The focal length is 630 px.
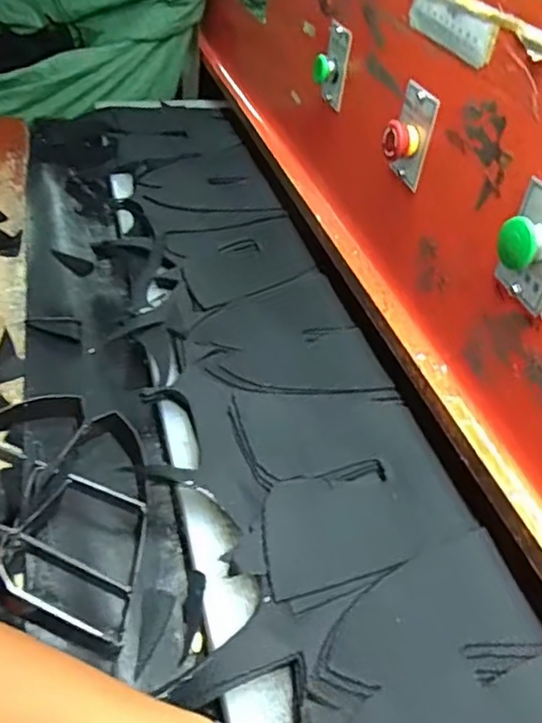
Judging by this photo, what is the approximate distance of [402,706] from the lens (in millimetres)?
449

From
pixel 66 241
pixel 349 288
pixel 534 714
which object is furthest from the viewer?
pixel 66 241

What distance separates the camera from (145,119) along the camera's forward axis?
3.763 ft

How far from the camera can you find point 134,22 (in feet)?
3.831

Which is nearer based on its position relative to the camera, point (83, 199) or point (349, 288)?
point (349, 288)

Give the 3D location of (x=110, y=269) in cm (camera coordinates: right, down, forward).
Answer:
(-22.2, -12.6, 86.4)

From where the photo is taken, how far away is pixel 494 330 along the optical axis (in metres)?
0.542

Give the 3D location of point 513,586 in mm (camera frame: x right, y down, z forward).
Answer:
(203, 188, 526)

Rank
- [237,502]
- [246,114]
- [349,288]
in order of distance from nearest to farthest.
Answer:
[237,502], [349,288], [246,114]

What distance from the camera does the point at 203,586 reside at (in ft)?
1.718

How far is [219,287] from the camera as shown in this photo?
0.790m

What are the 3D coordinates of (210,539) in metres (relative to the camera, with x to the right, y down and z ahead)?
(-0.053, 0.156, 0.550)

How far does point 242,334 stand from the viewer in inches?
28.82

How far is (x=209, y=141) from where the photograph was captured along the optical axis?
1092 millimetres

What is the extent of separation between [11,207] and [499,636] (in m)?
0.876

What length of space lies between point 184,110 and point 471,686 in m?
1.087

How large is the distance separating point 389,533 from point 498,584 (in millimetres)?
96

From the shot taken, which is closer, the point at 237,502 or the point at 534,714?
the point at 534,714

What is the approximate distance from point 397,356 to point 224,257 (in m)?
0.299

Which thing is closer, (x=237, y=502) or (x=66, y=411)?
(x=237, y=502)

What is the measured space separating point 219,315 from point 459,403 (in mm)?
306

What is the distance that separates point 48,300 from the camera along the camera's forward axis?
0.813 m

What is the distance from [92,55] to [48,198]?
0.358 m
